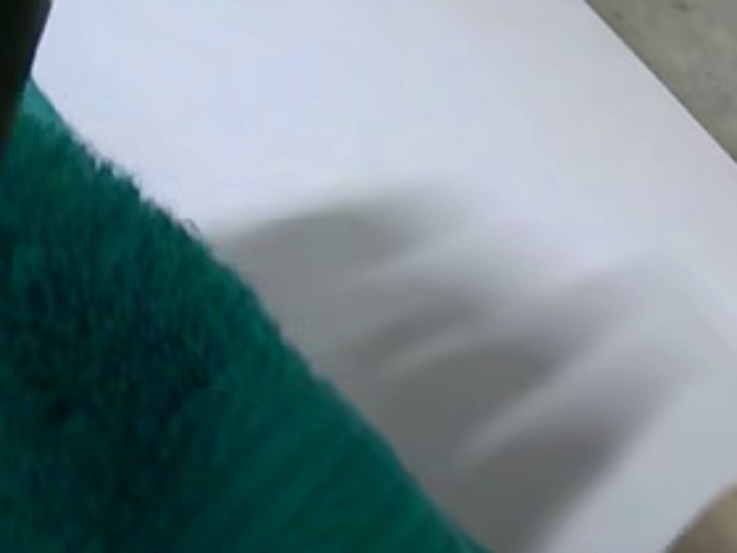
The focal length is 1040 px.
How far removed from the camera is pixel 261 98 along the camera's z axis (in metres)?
0.258

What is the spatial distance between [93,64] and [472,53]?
17.6cm

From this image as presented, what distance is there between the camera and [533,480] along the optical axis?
21.9 centimetres

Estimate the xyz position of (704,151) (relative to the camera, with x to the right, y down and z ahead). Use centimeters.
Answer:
(16.1, -6.0, 48.5)

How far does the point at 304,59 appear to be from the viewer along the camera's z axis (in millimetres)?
286

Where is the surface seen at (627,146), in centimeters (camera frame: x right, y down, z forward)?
(10.4, -5.2, 40.9)

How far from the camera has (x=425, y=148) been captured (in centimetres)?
29.3

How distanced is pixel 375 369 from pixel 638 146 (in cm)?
24.2

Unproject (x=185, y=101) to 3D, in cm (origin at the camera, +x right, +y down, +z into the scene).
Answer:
(-3.9, -3.8, 23.7)

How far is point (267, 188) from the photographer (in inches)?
9.21

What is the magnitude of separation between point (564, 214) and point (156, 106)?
0.464 ft

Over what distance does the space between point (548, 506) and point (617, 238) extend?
0.142m

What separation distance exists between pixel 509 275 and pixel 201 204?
0.303ft

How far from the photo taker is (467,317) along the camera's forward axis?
248 millimetres

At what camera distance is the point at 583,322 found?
11.03 inches

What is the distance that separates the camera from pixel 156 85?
23.3cm

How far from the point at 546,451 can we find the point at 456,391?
2.5 centimetres

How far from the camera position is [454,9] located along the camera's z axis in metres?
0.390
